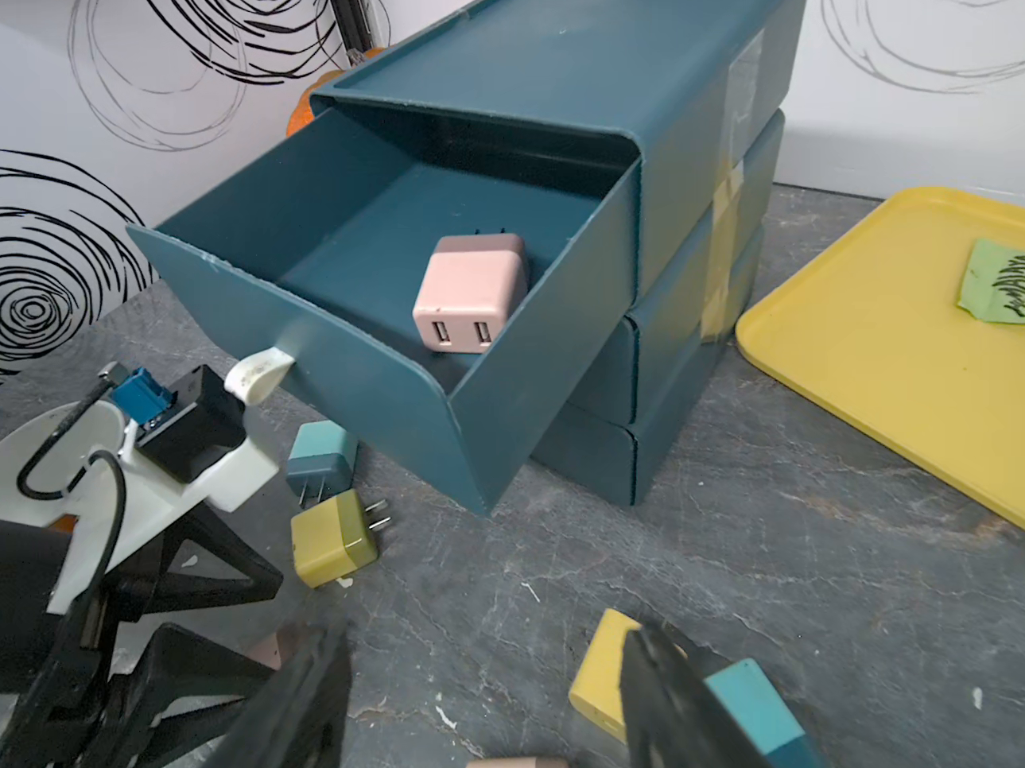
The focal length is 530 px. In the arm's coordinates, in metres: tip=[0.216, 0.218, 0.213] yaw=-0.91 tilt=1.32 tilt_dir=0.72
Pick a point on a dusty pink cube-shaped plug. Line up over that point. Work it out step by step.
Dusty pink cube-shaped plug: pixel (470, 297)
Where the gripper would land: below the picture
Gap right in the picture ≈ -0.012 m
Gap up in the picture ≈ 0.132 m
Picture right, in the arm's axes = (cos(yaw), sin(yaw)) = (cos(-0.91), sin(-0.91)) = (0.614, -0.790)
Picture up, in the arm's axes = (-sin(yaw), cos(yaw)) = (0.790, 0.614)
Move = gap right × picture right + gap up × picture up = -0.012 × (0.614, -0.790) + 0.132 × (0.790, 0.614) = (0.097, 0.091) m
Goal = tip + move = (0.216, 0.218) + (0.097, 0.091) = (0.313, 0.309) m
Distance to move = √(0.097² + 0.091²) = 0.133 m
Lined up already (within 0.02 m)? 0.133 ≥ 0.02, so no
